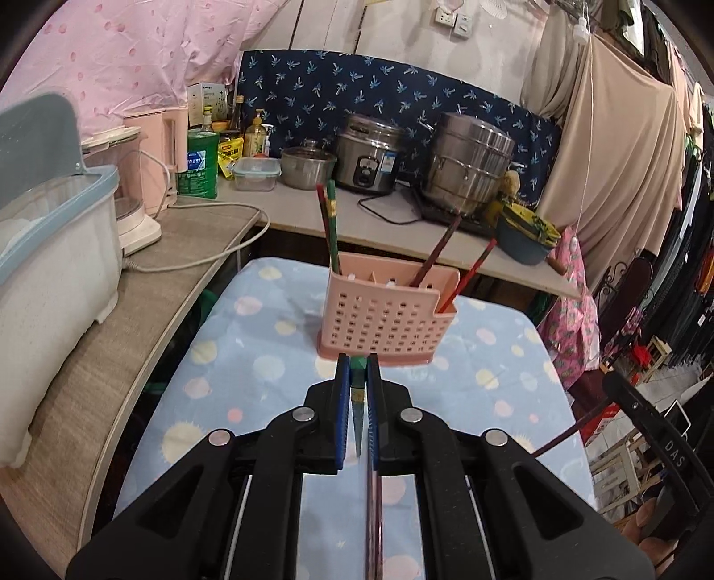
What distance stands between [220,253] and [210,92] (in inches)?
31.91

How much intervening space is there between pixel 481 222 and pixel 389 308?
70.2cm

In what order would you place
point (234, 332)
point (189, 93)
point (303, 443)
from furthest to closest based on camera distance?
1. point (189, 93)
2. point (234, 332)
3. point (303, 443)

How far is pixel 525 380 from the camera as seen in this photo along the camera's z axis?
0.423m

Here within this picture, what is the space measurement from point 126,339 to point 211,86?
987mm

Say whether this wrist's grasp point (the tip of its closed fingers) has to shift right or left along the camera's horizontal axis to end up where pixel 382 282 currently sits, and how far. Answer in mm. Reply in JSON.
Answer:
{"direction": "right", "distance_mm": 35}

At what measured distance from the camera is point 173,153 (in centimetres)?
44.0

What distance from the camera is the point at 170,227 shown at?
463mm

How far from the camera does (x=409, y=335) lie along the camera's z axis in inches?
14.78

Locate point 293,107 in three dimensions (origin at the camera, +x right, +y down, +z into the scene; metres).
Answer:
(-0.268, -0.760, 0.946)

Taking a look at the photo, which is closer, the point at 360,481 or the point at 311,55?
the point at 360,481

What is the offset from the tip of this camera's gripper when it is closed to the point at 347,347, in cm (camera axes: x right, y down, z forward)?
(-1.4, 4.8, 25.2)

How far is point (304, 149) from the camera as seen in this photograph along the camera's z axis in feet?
2.580

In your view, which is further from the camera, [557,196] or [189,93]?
[557,196]

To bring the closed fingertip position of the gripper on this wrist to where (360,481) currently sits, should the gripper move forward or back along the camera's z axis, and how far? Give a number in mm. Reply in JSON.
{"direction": "forward", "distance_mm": 128}

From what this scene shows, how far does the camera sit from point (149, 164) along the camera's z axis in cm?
41.5

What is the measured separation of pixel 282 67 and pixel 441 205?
85.5 centimetres

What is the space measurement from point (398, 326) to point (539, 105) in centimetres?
128.6

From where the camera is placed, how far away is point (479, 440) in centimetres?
6.2

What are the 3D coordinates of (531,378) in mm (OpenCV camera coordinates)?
(332, 170, 431)

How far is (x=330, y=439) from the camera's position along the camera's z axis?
0.225 feet

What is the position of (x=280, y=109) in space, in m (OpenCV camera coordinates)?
(-0.330, -0.763, 0.948)

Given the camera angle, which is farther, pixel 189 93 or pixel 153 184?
pixel 189 93

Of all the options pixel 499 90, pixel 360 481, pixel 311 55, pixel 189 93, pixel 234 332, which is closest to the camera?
pixel 360 481

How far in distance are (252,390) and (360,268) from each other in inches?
8.65

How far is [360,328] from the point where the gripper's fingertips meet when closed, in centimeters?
23.0

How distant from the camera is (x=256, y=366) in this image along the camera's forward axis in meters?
0.353
